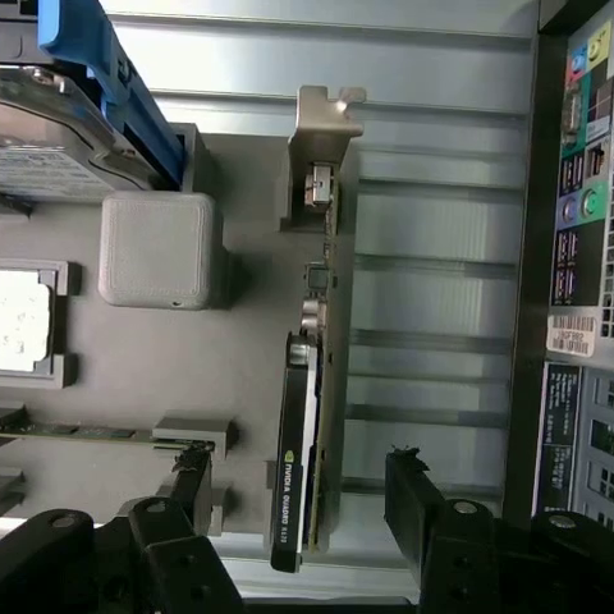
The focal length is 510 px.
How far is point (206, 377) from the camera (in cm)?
26.5
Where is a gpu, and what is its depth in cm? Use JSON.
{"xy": [311, 384], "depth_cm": 18.7}
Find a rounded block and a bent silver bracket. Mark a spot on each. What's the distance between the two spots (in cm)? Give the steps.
Rounded block: at (157, 248), depth ≈ 12.2 cm
Bent silver bracket: at (325, 141), depth ≈ 15.1 cm
Offset in the image plane ≈ 5.7 cm
Depth offset = 15.1 - 12.2 = 2.9 cm
Distance = √(offset in the image plane² + depth offset²) = √(5.7² + 2.9²) = 6.4 cm
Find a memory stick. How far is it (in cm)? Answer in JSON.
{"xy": [79, 431], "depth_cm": 25.1}
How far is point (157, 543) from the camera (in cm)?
8.8
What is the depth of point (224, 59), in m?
0.267
